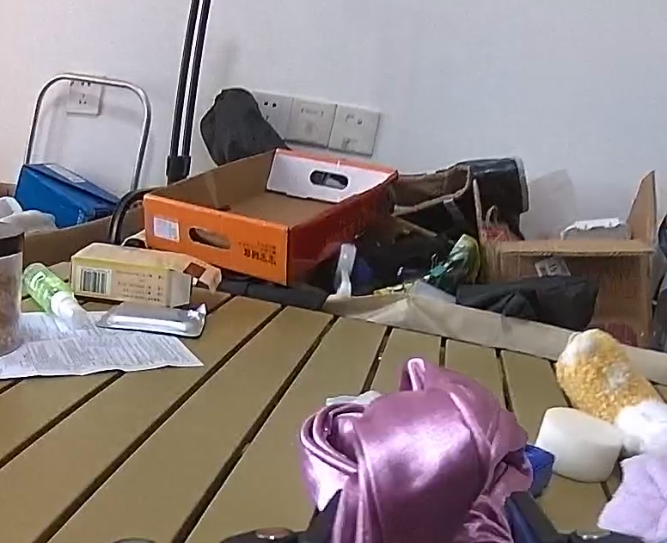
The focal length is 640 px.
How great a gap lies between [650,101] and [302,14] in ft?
2.29

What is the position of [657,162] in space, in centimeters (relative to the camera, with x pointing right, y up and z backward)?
(61.6, 22.7, -111.7)

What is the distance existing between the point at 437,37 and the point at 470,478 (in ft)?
3.83

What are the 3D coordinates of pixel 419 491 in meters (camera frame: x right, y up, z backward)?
(0.016, -0.041, -0.114)

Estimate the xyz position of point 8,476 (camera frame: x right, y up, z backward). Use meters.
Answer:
(-0.182, -0.104, -0.305)

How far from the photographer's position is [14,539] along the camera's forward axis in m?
0.26

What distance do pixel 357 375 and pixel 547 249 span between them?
14.33 inches

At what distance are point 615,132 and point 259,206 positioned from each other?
2.235 feet

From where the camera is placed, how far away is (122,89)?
4.196 ft

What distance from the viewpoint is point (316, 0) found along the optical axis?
1.19m

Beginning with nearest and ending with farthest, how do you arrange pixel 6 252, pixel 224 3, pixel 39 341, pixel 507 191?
1. pixel 6 252
2. pixel 39 341
3. pixel 507 191
4. pixel 224 3

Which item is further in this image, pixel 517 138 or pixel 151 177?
pixel 151 177

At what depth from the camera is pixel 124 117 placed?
1288mm

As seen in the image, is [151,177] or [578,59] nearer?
[578,59]

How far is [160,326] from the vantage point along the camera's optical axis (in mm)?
563

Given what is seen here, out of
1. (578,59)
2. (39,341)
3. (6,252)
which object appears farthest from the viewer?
(578,59)

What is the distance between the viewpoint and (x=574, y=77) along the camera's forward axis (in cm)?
112.7

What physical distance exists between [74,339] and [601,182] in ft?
3.25

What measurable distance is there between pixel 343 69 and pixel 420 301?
2.138ft

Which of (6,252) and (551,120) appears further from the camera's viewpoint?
(551,120)

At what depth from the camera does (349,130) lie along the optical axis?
1.23m

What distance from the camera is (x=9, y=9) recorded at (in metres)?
1.29

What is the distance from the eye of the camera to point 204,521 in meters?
0.30
